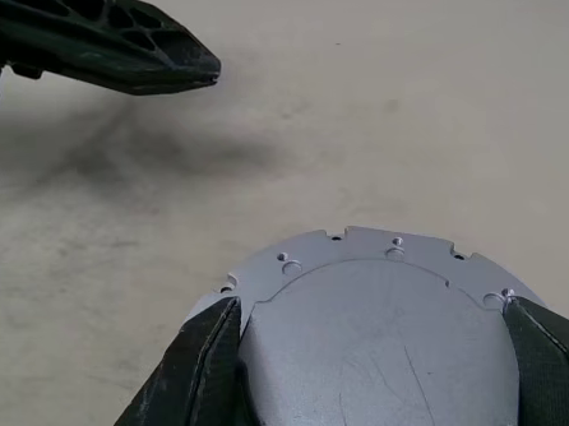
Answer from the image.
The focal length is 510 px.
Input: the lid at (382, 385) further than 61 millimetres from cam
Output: Yes.
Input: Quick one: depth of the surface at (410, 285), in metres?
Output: I'd estimate 0.105 metres.
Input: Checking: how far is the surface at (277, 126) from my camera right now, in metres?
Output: Estimated at 0.222 metres.
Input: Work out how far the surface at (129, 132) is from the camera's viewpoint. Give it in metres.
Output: About 0.224 metres.
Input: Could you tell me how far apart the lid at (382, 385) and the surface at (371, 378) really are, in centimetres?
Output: Approximately 0.2 centimetres.
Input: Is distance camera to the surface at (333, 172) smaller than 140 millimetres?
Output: No.
